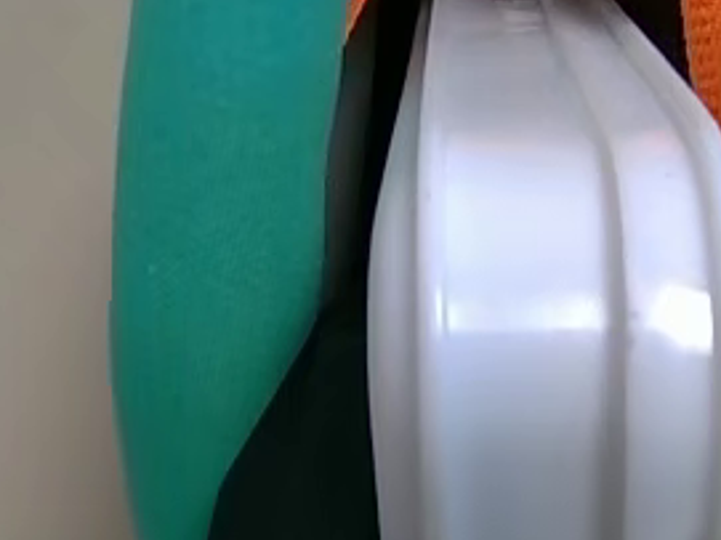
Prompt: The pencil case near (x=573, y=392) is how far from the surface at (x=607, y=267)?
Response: 0.3 inches.

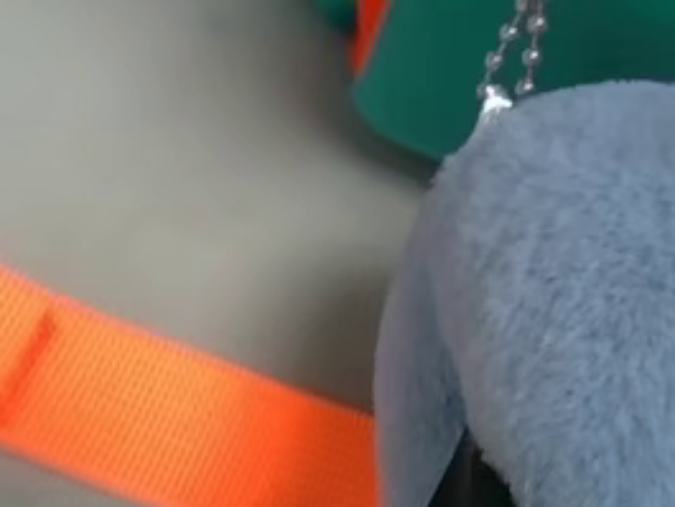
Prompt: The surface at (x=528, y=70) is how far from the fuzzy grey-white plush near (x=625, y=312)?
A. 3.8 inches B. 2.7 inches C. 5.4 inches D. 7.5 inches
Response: B. 2.7 inches

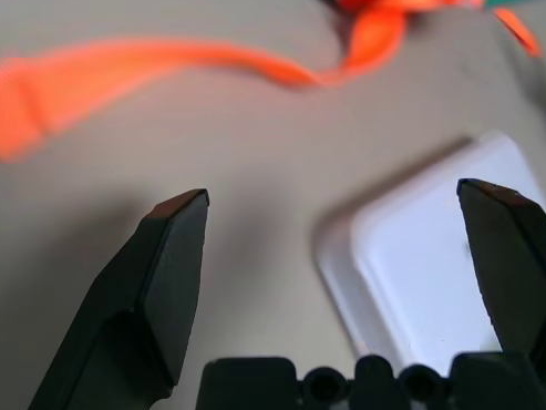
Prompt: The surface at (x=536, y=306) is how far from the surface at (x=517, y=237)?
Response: 0.6 inches.

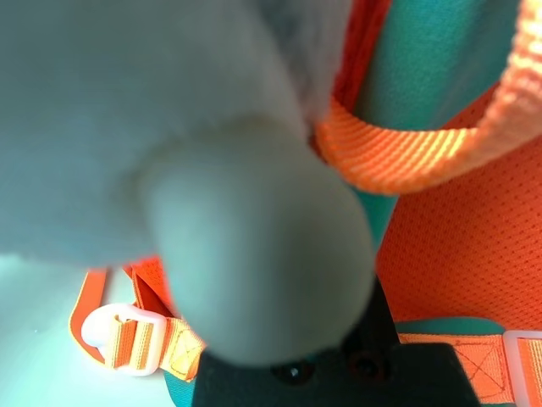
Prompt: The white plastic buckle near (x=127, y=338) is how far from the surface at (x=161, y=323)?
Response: 0.6 inches.

